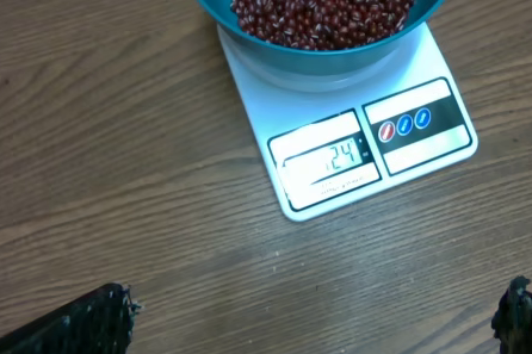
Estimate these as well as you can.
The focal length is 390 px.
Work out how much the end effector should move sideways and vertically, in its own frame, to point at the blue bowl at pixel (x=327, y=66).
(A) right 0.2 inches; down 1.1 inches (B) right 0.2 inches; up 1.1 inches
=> B
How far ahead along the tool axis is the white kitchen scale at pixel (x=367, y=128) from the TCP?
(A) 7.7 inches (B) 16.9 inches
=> A
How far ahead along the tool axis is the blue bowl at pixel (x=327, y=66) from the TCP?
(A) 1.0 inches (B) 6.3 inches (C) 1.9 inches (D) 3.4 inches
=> B
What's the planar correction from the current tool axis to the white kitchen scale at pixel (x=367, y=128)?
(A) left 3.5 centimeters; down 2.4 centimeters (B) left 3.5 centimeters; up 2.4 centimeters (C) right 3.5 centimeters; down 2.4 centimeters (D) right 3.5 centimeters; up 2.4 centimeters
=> C
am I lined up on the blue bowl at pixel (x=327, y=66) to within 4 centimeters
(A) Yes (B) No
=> A
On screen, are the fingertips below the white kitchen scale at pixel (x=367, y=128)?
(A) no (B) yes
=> B
